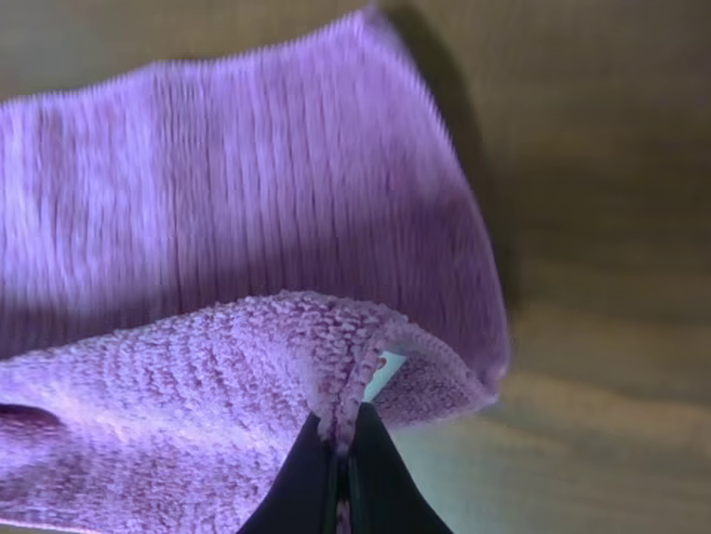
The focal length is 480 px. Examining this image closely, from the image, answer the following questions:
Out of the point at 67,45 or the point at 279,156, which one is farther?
the point at 67,45

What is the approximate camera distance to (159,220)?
200mm

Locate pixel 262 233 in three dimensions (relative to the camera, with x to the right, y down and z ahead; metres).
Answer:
(-0.037, -0.013, 0.190)

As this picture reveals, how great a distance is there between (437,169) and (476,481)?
0.111 metres

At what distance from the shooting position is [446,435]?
0.173 m

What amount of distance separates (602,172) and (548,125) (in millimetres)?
25

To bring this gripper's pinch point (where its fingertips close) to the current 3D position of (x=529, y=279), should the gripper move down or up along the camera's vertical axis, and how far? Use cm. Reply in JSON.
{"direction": "up", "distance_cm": 3.0}

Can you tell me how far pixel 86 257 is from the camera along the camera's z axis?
205mm

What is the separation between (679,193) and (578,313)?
0.166 ft

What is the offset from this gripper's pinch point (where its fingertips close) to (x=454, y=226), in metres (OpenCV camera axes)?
(0.039, -0.049, 0.078)

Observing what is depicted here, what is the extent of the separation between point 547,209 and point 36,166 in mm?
214

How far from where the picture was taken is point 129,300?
0.202m

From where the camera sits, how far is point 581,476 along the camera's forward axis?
0.530 feet

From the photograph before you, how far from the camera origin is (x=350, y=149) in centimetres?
18.5

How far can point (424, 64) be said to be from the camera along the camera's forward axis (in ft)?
0.609

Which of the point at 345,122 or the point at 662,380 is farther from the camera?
the point at 345,122

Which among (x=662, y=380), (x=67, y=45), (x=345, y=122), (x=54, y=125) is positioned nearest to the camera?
(x=662, y=380)

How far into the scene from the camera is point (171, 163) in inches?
7.84

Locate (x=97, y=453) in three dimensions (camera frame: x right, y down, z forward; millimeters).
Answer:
(-100, 72, 180)

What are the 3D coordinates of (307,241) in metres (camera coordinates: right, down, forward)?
(-0.019, -0.010, 0.186)

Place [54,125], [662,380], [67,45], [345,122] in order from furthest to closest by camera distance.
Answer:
[67,45] > [54,125] > [345,122] > [662,380]

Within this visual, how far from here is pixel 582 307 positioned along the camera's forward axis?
165 millimetres

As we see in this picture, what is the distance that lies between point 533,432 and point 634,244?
0.072 meters

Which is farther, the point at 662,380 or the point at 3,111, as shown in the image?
the point at 3,111

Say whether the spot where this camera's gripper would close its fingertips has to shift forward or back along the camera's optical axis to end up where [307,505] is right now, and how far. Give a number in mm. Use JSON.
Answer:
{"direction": "back", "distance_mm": 34}

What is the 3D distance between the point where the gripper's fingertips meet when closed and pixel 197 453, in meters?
0.097

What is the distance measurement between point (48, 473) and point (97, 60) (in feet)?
0.613
